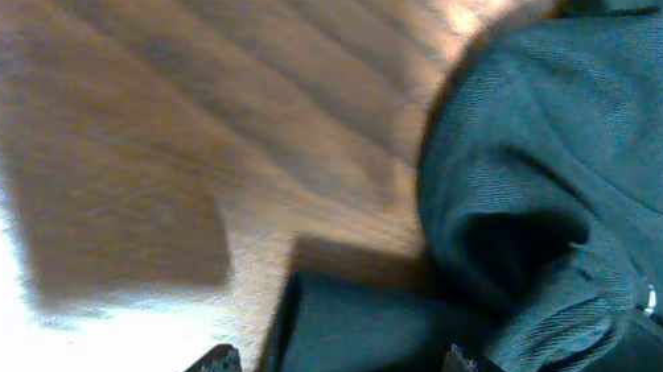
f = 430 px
The black garment at x=592, y=191 sits on which side of the fingers, left or right? Use a full sentence.
In the photo, the black garment at x=592, y=191 is found to the right of the gripper.
How far vertically does the black garment at x=592, y=191 sit from the gripper's forward line, in the gripper's own frame? Use a full sentence.
In the wrist camera image, the vertical offset of the black garment at x=592, y=191 from the gripper's pointing line is 1.2 cm up.
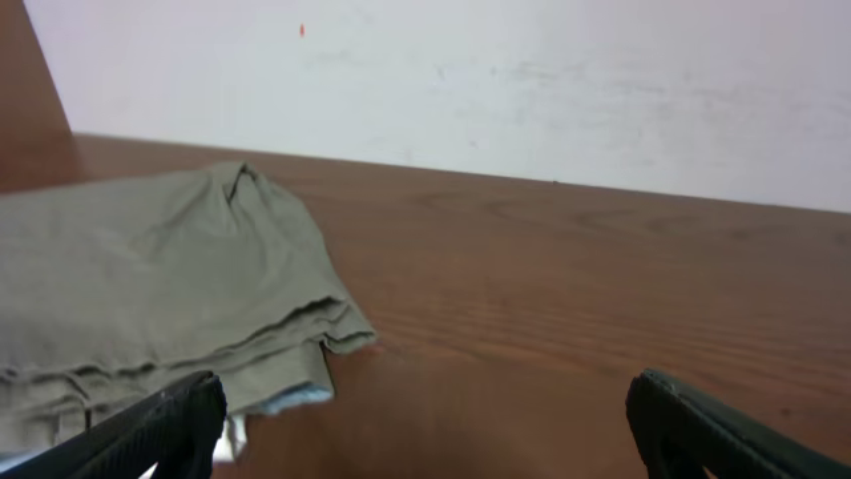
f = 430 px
The grey-green garment at x=169, y=280 sits on which side of the fingers, left or right? Use a full sentence.
In the photo, the grey-green garment at x=169, y=280 is found to the left of the gripper.
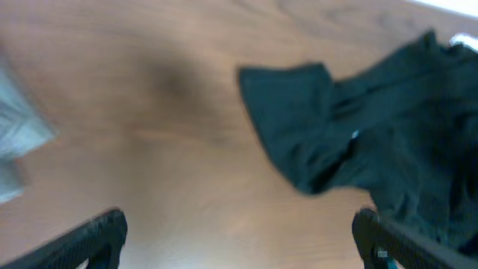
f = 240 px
The black garment at x=374, y=131 sits on which side of the fingers, left or right? Use a full sentence.
In the photo, the black garment at x=374, y=131 is found to the right of the gripper.
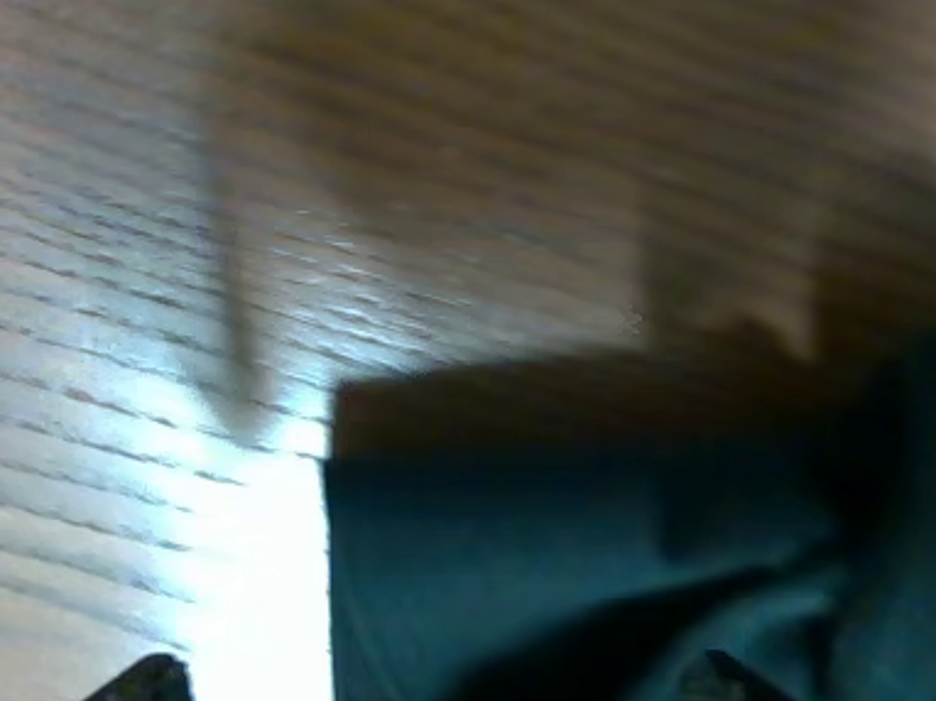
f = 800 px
The dark cloth at x=934, y=555 sits on which side of the fingers, left or right? Use a full sentence.
In the photo, the dark cloth at x=934, y=555 is found to the right of the gripper.
